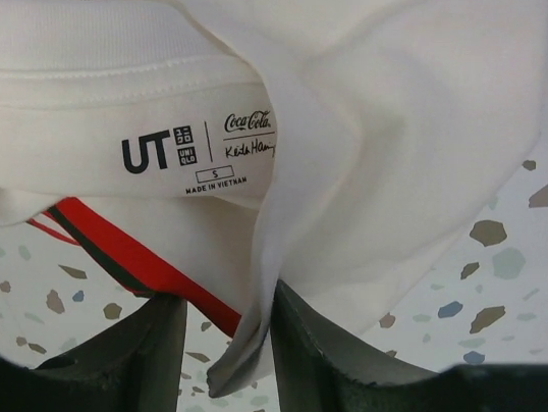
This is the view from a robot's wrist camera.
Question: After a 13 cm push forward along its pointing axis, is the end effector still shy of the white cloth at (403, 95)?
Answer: no

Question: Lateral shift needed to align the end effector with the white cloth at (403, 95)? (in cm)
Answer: right by 6.9 cm

